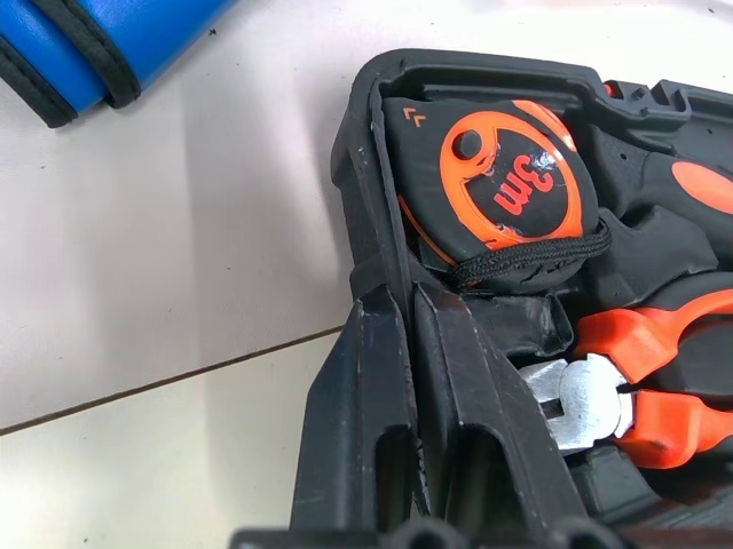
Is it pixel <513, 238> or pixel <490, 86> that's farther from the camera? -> pixel <490, 86>
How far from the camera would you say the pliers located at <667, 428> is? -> around 10.5 cm
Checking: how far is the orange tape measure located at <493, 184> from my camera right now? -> around 11.4 cm
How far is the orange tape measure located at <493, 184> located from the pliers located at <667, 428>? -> around 7.1 cm
